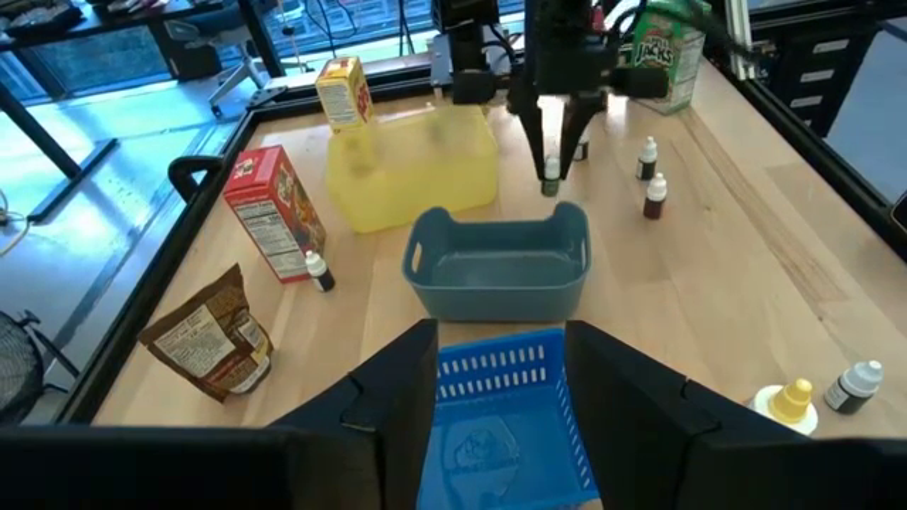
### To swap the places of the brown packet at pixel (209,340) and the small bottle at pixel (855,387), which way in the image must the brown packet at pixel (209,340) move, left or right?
right

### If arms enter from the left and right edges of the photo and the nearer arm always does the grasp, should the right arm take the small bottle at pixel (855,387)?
yes

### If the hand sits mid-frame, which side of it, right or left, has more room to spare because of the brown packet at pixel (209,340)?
right

